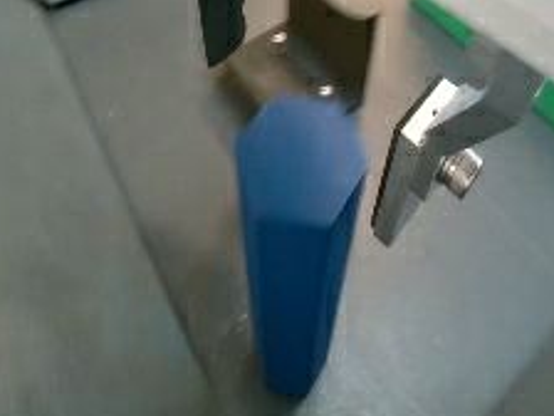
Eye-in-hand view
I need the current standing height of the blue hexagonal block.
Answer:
15.1 cm
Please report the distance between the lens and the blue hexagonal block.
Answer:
14.1 cm
